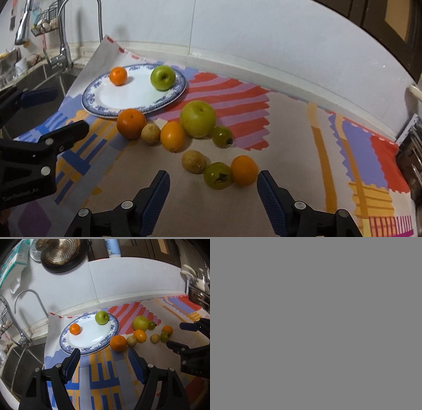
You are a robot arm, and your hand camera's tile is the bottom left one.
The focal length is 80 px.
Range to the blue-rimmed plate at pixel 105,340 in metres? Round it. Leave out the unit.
0.22
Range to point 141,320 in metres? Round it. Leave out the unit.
0.20
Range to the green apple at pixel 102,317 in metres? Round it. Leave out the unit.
0.27
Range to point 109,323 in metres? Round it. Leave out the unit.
0.29
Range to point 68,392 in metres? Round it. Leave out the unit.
0.12
